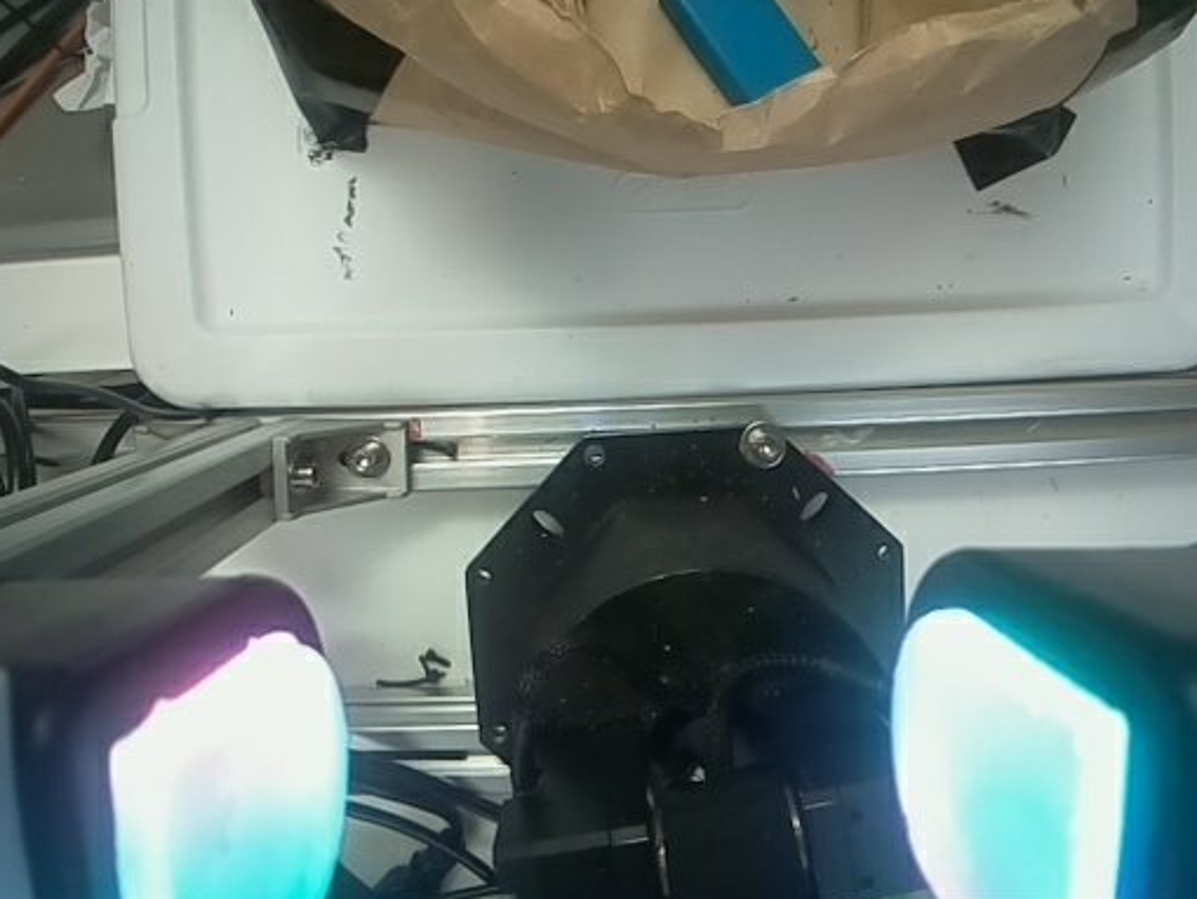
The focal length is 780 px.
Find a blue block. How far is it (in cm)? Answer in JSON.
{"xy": [716, 1], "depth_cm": 26.5}
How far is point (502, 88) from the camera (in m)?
0.162
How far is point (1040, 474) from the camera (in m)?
0.285
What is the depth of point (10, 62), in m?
0.322
